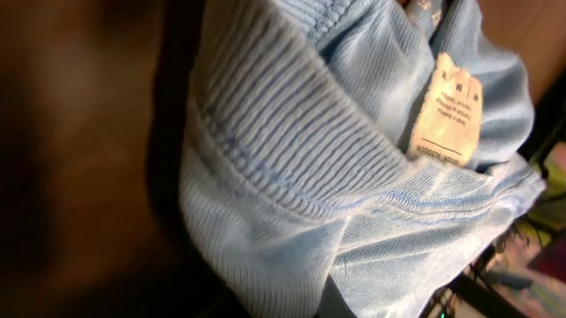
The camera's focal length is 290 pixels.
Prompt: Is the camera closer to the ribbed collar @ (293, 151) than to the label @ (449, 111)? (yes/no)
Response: Yes.

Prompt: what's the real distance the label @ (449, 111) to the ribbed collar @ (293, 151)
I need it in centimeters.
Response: 7.0 centimeters.

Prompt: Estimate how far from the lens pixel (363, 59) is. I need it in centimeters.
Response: 7.5 centimeters.

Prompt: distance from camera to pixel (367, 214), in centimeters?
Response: 8.8 centimeters.

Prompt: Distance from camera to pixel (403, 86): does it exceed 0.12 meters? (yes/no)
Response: No.

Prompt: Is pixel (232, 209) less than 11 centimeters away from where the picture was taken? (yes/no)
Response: Yes.

